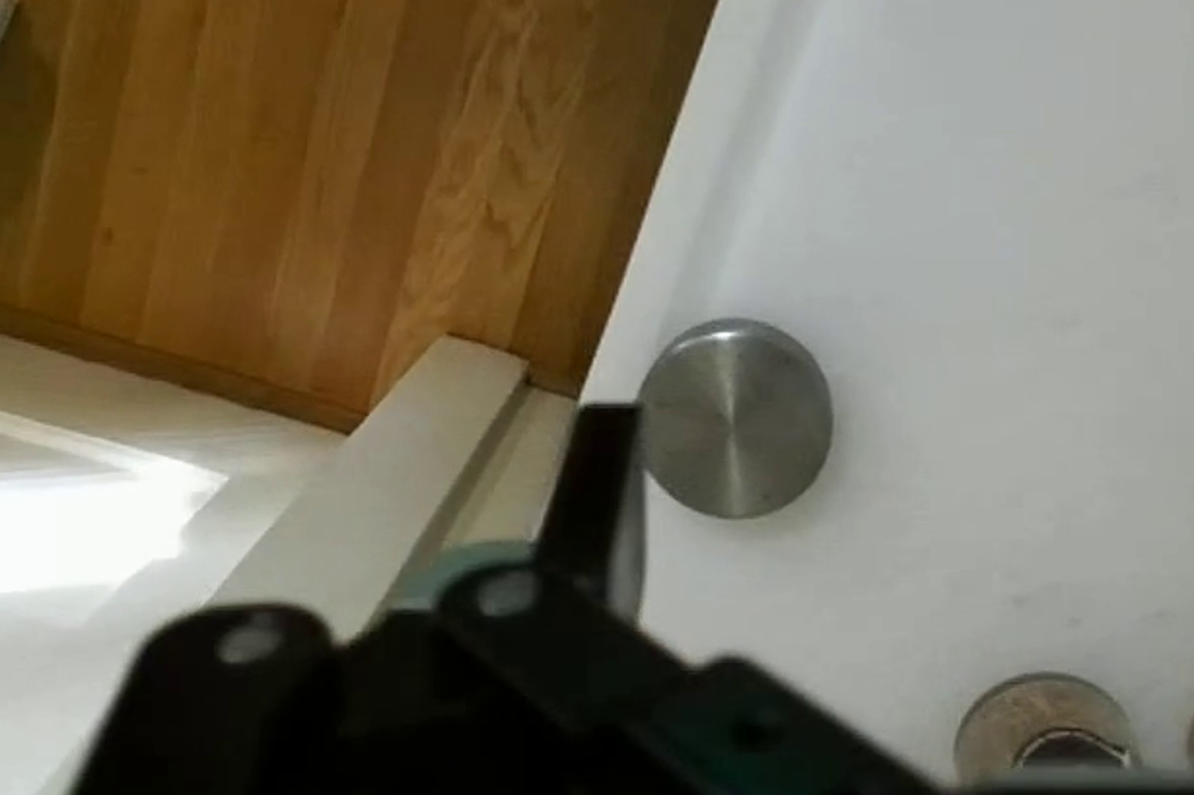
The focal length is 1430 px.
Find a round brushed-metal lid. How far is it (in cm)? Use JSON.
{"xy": [737, 389], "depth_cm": 31.9}
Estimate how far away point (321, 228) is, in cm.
132.0
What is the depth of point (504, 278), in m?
1.328
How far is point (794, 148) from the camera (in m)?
0.317
